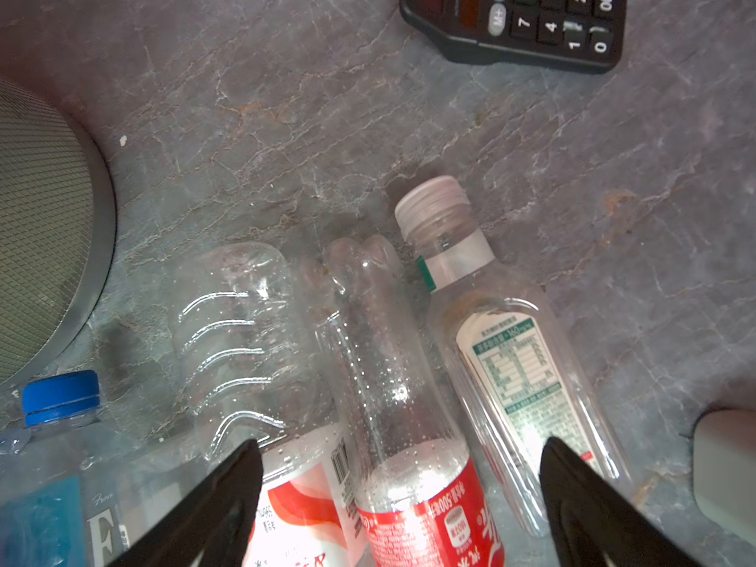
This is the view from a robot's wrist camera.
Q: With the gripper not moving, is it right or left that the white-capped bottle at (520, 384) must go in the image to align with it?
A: left
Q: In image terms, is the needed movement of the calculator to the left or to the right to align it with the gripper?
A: left
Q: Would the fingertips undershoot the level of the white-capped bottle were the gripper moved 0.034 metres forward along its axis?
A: yes
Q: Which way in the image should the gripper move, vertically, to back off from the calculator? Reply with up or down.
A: down
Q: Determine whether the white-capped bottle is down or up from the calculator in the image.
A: down
